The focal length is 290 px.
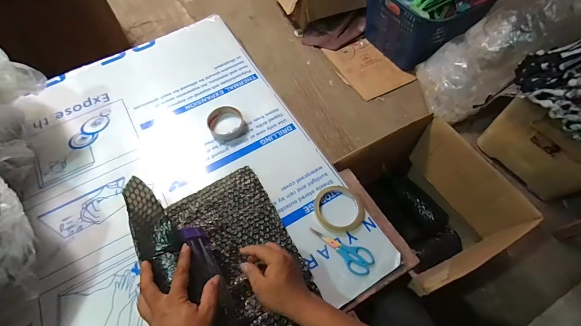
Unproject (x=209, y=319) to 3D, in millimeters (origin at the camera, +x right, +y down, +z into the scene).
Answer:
(-105, 202, 378)

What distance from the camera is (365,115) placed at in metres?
1.259

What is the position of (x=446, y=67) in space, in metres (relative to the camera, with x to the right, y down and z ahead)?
(0.594, -0.365, 1.120)

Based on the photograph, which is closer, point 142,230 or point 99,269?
point 142,230

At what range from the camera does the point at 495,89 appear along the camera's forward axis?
3.507ft

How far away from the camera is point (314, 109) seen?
1287 mm

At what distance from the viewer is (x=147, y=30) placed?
1.521 meters

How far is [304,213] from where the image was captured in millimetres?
575

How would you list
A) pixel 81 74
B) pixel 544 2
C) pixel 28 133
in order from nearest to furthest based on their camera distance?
pixel 28 133
pixel 81 74
pixel 544 2

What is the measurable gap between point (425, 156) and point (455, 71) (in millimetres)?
414

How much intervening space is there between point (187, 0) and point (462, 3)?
4.541ft

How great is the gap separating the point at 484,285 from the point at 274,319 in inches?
32.55

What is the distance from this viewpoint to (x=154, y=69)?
74.3 cm

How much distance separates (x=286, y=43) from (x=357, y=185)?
1.085 m

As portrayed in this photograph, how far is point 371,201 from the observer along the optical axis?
598 mm

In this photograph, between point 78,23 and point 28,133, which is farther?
point 78,23

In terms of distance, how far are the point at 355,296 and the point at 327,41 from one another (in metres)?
1.273

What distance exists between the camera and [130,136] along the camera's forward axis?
26.17 inches

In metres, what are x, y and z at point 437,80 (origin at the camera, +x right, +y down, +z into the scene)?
(0.583, -0.326, 1.160)

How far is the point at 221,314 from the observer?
1.312 feet

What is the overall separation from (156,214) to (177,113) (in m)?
0.319

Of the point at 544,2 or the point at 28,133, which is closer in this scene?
the point at 28,133

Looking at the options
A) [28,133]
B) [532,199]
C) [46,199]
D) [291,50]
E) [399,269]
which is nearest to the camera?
[399,269]
